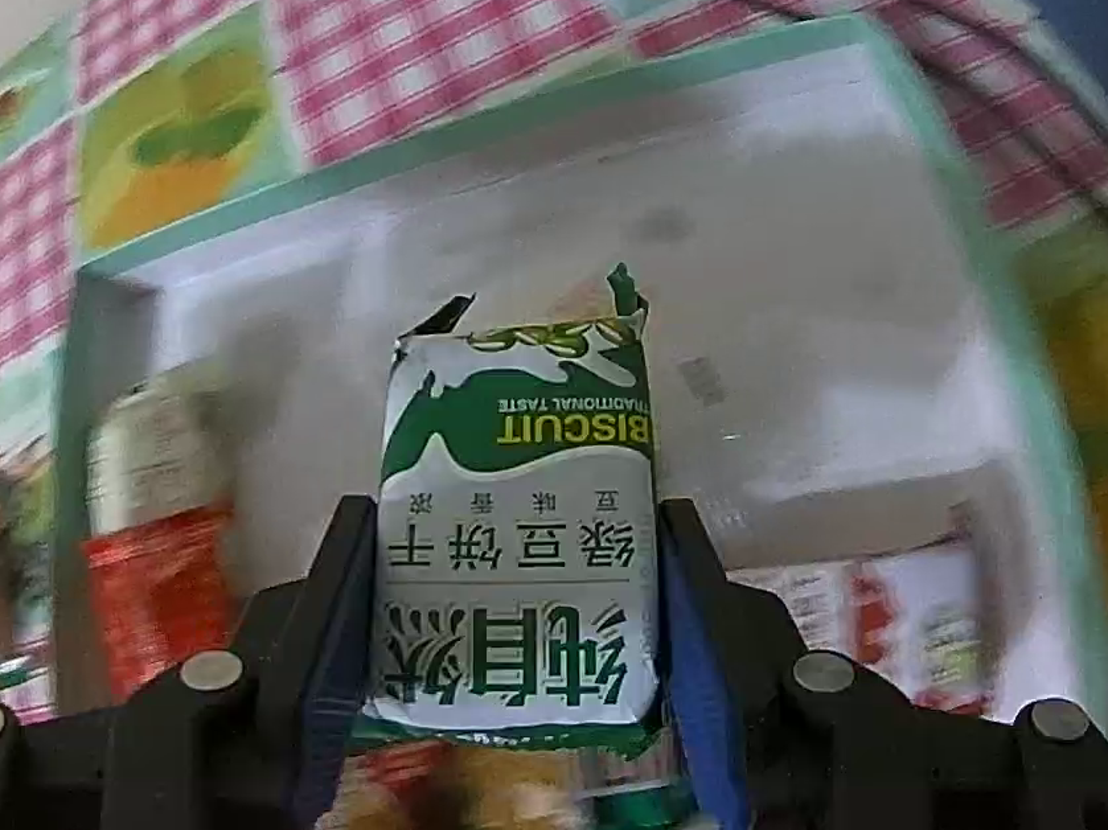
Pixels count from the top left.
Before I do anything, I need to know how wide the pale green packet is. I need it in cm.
Approximately 3.8 centimetres.
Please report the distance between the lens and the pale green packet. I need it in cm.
Roughly 10.2 centimetres.
